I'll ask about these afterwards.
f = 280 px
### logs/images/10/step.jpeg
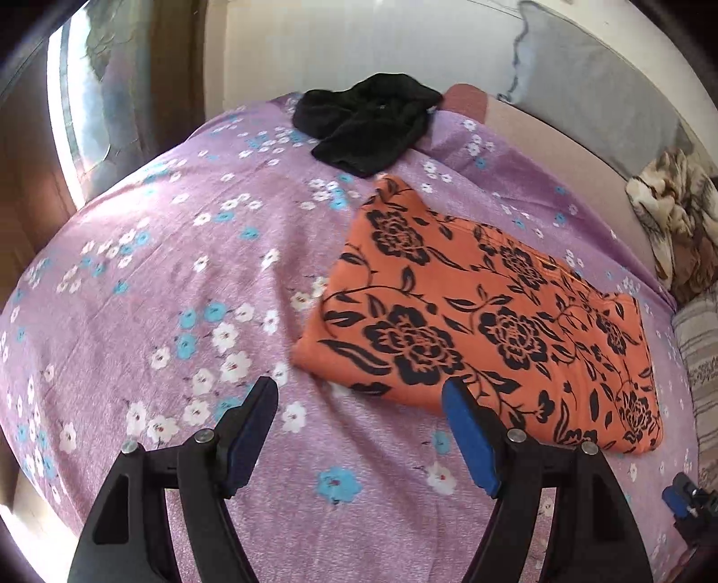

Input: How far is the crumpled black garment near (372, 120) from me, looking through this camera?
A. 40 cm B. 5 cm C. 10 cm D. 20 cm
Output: A.
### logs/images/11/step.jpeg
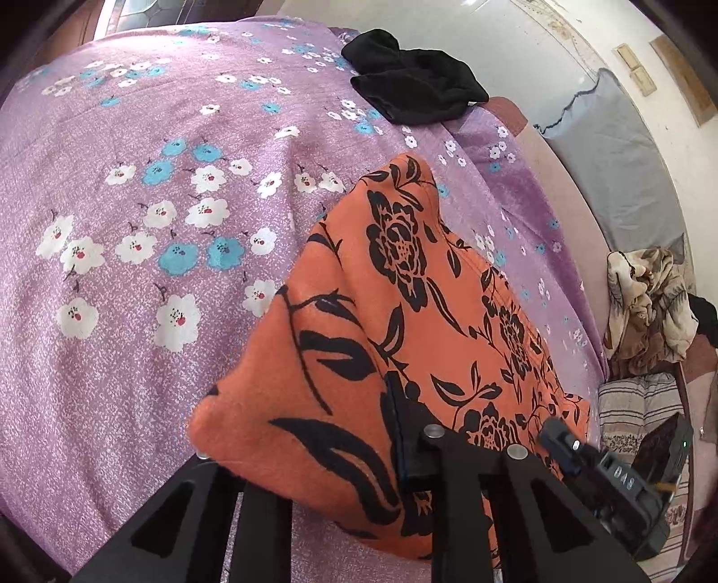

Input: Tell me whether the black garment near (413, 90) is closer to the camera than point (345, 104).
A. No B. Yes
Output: A.
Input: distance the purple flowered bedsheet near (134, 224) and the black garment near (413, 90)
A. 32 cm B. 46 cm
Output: B.
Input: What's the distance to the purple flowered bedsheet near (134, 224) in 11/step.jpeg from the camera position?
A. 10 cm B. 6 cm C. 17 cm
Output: A.
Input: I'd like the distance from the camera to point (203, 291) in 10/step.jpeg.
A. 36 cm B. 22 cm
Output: B.
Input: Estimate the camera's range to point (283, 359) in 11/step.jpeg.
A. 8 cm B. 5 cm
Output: A.
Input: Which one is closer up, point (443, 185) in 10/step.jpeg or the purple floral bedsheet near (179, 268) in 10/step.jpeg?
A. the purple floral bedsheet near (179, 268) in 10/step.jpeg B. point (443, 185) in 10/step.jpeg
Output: A.
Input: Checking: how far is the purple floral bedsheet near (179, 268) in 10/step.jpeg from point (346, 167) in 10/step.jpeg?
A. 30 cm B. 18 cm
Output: A.
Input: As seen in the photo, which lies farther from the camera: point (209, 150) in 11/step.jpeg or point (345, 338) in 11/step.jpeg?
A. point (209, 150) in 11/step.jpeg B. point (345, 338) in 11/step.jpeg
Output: A.
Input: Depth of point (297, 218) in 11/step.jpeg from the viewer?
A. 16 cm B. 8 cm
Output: A.
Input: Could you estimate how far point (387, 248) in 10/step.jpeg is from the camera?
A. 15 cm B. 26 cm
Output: B.
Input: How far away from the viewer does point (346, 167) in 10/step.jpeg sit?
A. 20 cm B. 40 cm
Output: B.
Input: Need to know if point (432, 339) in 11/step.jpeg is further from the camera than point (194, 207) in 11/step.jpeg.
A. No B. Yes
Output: B.
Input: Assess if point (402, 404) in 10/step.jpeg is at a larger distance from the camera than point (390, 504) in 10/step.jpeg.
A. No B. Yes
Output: B.
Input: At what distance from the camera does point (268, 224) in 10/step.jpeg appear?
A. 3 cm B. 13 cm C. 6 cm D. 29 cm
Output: D.
